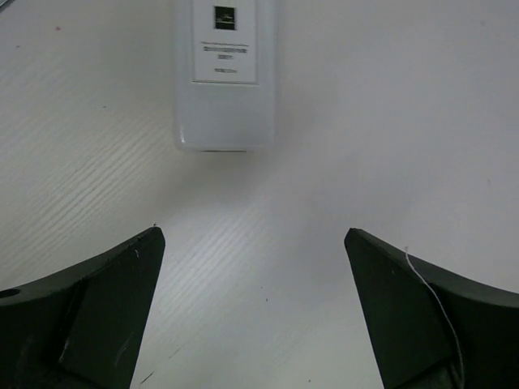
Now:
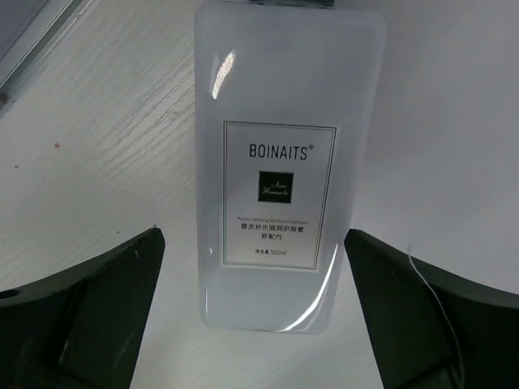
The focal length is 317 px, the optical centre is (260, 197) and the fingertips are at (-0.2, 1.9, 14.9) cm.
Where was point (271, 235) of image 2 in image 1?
[225, 56]
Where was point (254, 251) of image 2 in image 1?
[214, 70]
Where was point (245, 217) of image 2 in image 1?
[206, 41]
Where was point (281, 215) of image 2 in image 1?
[230, 40]
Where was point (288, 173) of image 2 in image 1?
[231, 8]
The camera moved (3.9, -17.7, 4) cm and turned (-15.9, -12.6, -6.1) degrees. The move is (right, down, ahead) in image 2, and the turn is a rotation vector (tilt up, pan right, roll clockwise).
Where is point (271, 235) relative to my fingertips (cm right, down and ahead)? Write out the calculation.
Match in image 1: (225, 56)
Lens distortion: small
Without the rotation = (225, 56) rotated by (15.9, 12.6, 6.1) degrees = (319, -69)
Shift in y = -69 - 235 = -304 px
Pixels from centre = -69 - 197 = -266 px
Depth = (focal length * move down - pixels from centre * move ahead) / shift = (317 * (-17.7) - (-266) * 4) / (-304) = (-5610.9 - (-1064)) / (-304) = -4546.9 / (-304) = 15.0 cm
Right of the camera = (x - centre x) * depth / focal length = (271 - 260) * 15.0 / 317 = 0.5 cm
Down from the camera = (y - centre y) * depth / focal length = (235 - 197) * 15.0 / 317 = 1.8 cm
From the fingertips = (right, down, depth) - fingertips = (0.5, 1.8, 15.0) - (-0.2, 1.9, 14.9) = (0.7, -0.1, 0.1) cm
Between the fingers? yes
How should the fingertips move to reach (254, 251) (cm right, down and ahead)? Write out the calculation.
Match in image 1: (214, 70)
Lens distortion: small
Without the rotation = (214, 70) rotated by (15.9, 12.6, 6.1) degrees = (304, -49)
Shift in y = -49 - 251 = -300 px
Pixels from centre = -49 - 197 = -246 px
Depth = (focal length * move down - pixels from centre * move ahead) / shift = (317 * (-17.7) - (-246) * 4) / (-300) = (-5610.9 - (-984)) / (-300) = -4626.9 / (-300) = 15.4 cm
Right of the camera = (x - centre x) * depth / focal length = (254 - 260) * 15.4 / 317 = -0.3 cm
Down from the camera = (y - centre y) * depth / focal length = (251 - 197) * 15.4 / 317 = 2.6 cm
From the fingertips = (right, down, depth) - fingertips = (-0.3, 2.6, 15.4) - (-0.2, 1.9, 14.9) = (-0.1, 0.7, 0.5) cm
Between the fingers? yes
